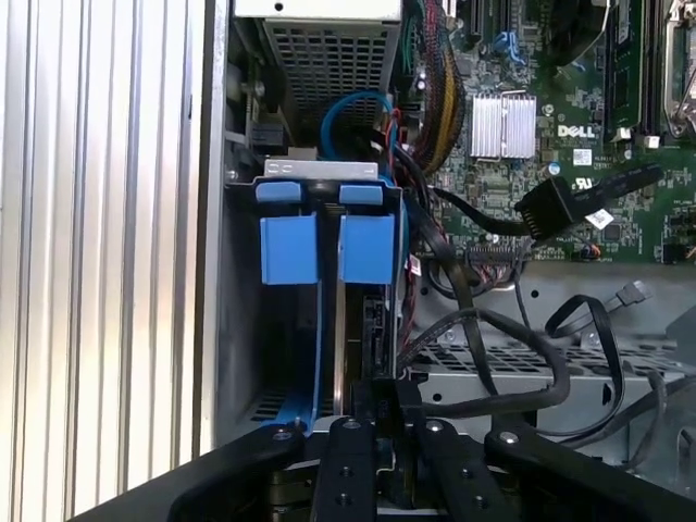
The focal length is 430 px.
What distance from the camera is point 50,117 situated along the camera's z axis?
1.075 feet

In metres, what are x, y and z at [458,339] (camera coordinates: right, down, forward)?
(0.079, 0.053, 0.310)

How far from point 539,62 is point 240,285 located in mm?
260

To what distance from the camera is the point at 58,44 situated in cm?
32.8

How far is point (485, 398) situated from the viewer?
0.735 feet

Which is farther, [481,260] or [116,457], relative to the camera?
[116,457]

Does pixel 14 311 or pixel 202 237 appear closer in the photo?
pixel 202 237

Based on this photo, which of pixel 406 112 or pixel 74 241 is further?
pixel 74 241

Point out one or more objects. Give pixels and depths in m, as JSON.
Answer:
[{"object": "disk", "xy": [369, 248], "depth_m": 0.166}, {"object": "motherboard", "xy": [567, 88], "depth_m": 0.300}]

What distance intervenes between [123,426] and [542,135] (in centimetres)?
37.7

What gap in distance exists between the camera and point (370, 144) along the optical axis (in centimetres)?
23.7

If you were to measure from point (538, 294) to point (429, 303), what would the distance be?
81 millimetres

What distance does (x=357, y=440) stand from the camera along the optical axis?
0.339 feet

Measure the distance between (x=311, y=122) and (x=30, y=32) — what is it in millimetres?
251

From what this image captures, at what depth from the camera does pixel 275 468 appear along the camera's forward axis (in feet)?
0.33

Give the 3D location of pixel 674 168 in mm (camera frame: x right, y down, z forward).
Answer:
(230, -69, 300)

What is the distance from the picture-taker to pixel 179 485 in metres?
0.09

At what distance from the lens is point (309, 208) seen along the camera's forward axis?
0.17m
